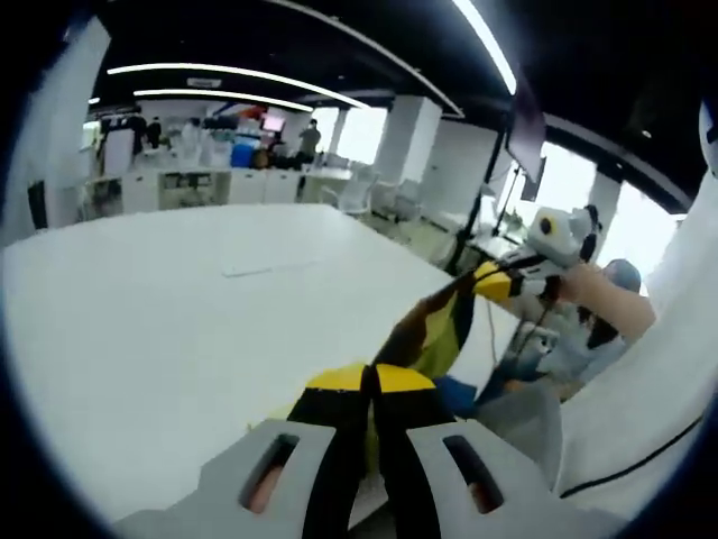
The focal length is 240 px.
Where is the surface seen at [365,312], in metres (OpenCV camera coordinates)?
(-0.008, 0.118, 0.560)

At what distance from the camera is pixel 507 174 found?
3874mm

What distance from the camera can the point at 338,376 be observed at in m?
0.09

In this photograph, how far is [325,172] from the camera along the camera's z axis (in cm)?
323.6

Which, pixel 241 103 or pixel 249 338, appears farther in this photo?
pixel 241 103

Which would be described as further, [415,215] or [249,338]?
[415,215]

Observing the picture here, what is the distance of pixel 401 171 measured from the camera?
13.737 feet

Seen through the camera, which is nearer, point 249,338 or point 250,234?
point 249,338

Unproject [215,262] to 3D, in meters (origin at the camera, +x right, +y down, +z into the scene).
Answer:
(-0.421, -0.003, 0.561)

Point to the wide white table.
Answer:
[156,314]

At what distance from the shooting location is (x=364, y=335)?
48.7cm

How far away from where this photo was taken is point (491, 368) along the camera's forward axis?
0.46m

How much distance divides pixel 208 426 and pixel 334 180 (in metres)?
3.32

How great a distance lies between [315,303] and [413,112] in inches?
176.28

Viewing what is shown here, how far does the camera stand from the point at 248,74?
3289mm

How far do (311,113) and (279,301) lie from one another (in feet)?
21.27

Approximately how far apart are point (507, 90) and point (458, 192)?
2.43 meters

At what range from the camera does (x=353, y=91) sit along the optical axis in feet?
14.34
